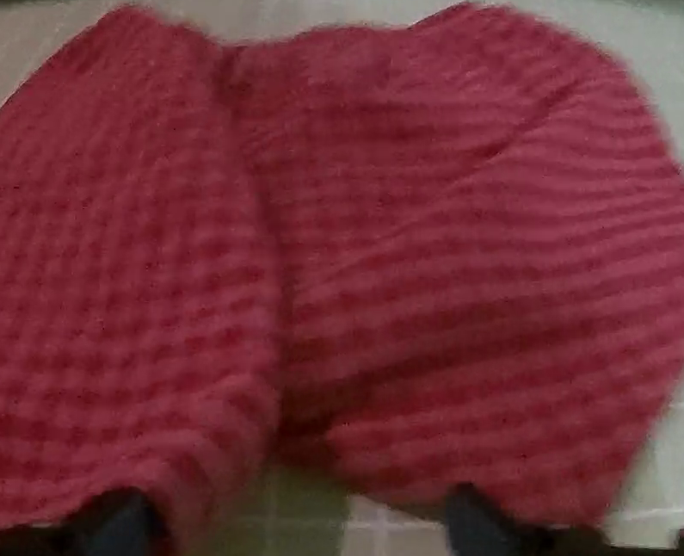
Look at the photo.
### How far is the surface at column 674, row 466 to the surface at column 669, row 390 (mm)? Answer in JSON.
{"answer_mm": 30}

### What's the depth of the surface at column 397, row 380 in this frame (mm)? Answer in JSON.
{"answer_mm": 219}

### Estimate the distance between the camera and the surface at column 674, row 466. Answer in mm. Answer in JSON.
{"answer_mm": 215}

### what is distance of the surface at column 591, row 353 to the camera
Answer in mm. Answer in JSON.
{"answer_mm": 224}

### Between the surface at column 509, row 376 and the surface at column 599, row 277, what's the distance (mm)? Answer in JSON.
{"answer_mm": 63}

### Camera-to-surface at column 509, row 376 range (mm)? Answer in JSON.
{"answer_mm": 220}

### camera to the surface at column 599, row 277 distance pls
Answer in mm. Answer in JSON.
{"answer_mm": 246}

